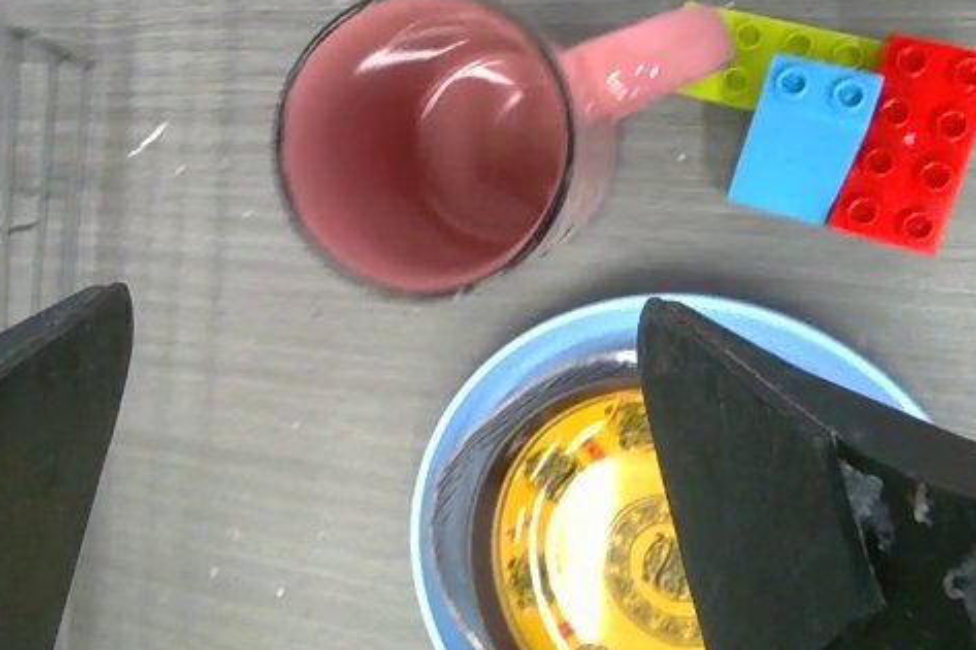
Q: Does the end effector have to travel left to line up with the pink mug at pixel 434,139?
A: no
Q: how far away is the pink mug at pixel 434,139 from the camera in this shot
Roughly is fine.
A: 14 inches
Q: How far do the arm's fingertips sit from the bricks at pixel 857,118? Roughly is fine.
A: 7 inches
